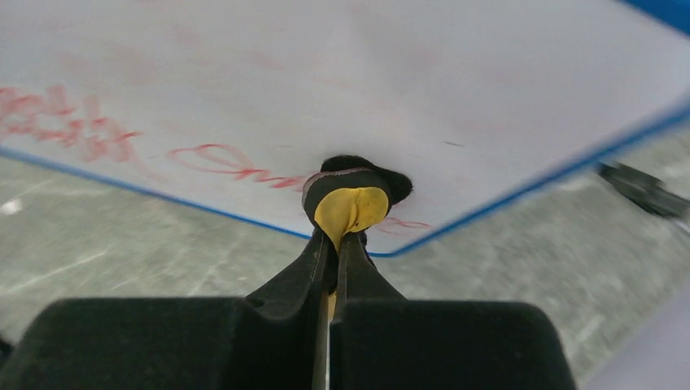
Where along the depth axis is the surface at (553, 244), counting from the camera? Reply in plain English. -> I'd say 28.7 cm.
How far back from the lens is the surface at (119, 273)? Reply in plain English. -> Roughly 23.2 cm.
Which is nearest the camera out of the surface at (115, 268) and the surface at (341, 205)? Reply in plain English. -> The surface at (341, 205), by the look of it.
